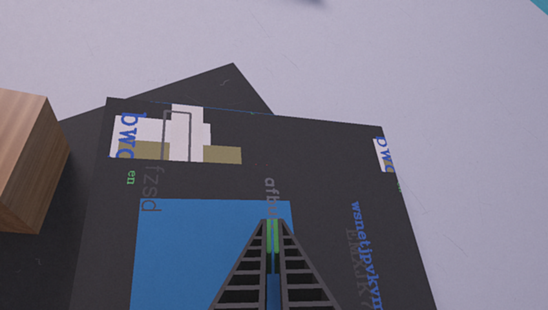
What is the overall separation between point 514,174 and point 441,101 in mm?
88

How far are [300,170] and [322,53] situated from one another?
13.3 centimetres

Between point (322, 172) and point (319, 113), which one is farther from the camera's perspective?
point (319, 113)

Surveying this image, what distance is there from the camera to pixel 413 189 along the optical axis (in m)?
0.23

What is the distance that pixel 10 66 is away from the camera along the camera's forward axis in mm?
181

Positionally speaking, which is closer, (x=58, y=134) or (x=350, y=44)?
(x=58, y=134)

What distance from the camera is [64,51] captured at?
0.645ft

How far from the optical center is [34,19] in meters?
0.20

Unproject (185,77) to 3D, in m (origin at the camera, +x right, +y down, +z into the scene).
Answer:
(-0.060, -0.053, 0.216)

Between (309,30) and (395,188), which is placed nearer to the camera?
(395,188)

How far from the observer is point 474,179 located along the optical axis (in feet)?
0.85

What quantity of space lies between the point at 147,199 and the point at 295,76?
151 mm

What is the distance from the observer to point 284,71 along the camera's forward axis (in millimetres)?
249

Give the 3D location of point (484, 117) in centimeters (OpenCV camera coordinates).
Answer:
(20.1, -3.6, 30.5)

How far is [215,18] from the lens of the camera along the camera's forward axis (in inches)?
9.94

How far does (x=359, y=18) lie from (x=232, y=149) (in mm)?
222

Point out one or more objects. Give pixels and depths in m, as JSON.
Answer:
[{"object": "book", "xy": [216, 193], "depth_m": 0.162}]

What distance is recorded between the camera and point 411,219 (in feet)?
0.72
